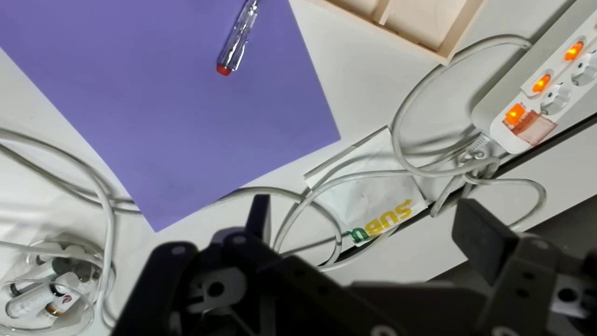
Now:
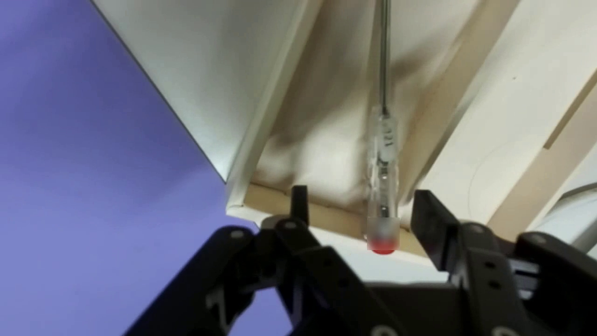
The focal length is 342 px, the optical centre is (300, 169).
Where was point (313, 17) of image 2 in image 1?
out of view
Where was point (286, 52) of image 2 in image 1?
out of view
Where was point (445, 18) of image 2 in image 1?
out of view
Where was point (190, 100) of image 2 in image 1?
out of view
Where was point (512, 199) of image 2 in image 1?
[448, 33]
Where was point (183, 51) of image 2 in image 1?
out of view
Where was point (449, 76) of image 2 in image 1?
out of view
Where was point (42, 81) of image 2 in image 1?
out of view
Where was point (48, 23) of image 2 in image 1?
out of view
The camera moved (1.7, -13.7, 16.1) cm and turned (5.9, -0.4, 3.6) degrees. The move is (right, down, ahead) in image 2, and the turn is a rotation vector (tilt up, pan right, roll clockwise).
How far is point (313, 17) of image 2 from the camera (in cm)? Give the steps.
In image 1: out of view, so can't triangulate
Depth by eye ≈ 14.8 cm
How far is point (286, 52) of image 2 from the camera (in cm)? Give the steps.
In image 1: out of view, so can't triangulate
Depth by eye ≈ 15.0 cm
